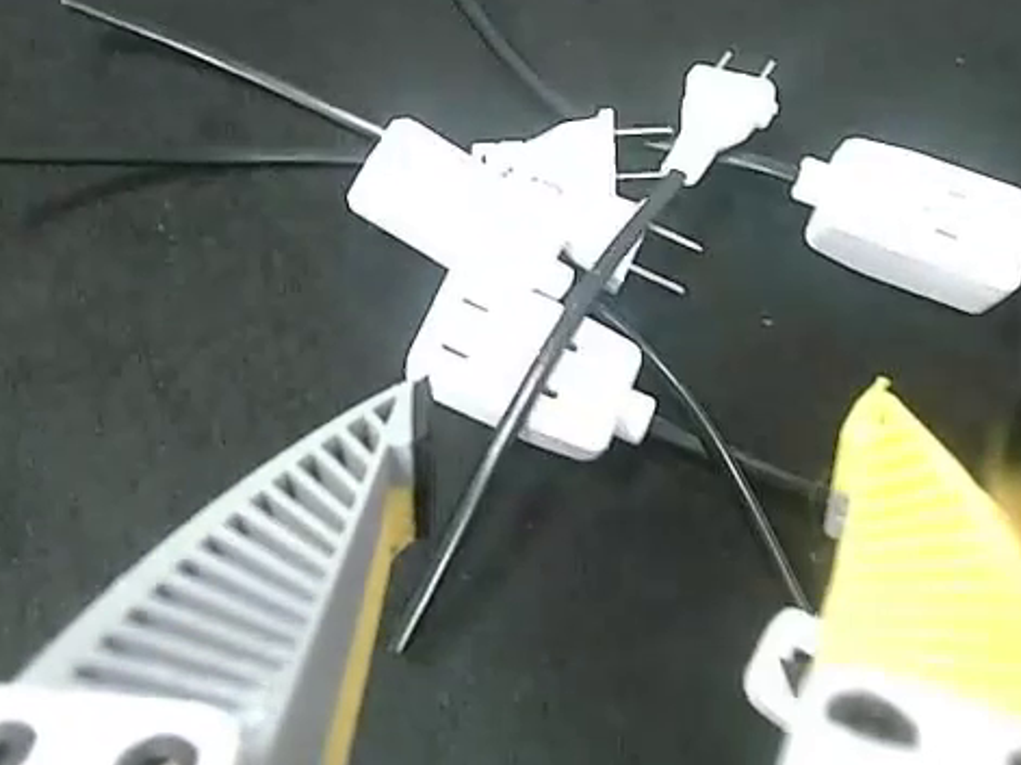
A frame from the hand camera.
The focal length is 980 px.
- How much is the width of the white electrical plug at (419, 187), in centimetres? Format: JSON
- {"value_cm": 2.7}
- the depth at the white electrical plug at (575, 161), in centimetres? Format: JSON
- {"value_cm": 25.2}
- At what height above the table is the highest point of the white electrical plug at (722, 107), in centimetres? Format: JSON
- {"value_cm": 1.6}
